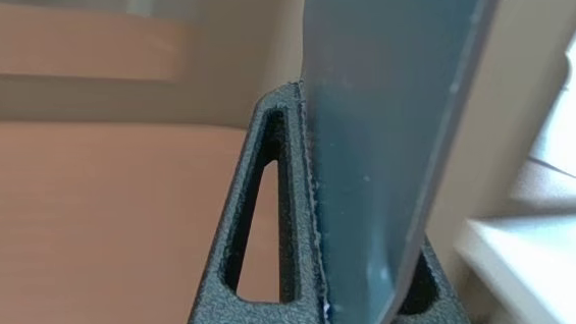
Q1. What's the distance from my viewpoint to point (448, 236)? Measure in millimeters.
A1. That's 687mm.

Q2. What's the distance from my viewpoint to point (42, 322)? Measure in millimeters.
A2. That's 666mm.

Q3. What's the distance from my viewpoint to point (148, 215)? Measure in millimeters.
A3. That's 849mm.

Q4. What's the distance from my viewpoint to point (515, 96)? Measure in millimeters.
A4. That's 607mm.

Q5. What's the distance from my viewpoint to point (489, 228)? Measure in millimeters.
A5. That's 652mm.

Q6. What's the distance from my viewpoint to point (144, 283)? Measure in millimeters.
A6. That's 752mm.

